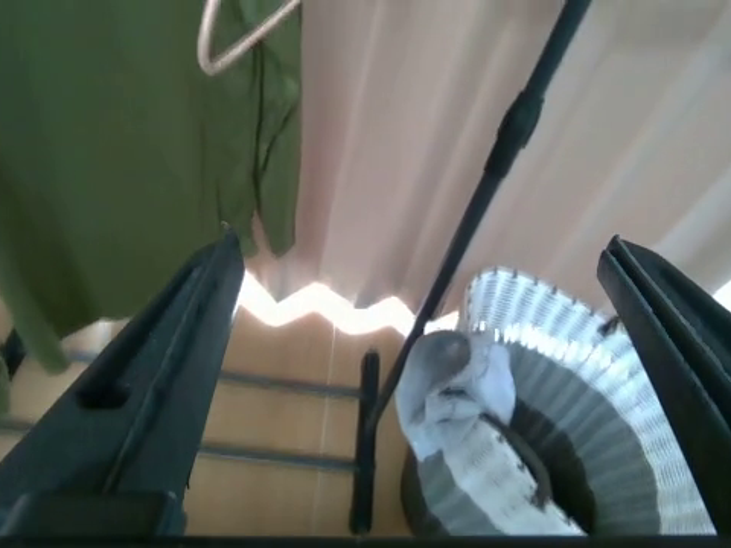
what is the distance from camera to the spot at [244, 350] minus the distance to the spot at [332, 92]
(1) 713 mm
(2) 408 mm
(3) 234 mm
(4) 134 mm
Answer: 3
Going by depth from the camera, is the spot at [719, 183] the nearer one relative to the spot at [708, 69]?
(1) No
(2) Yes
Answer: 1
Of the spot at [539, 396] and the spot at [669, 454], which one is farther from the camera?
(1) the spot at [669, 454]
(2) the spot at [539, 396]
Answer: 2
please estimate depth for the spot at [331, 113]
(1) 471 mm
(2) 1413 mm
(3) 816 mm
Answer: 3
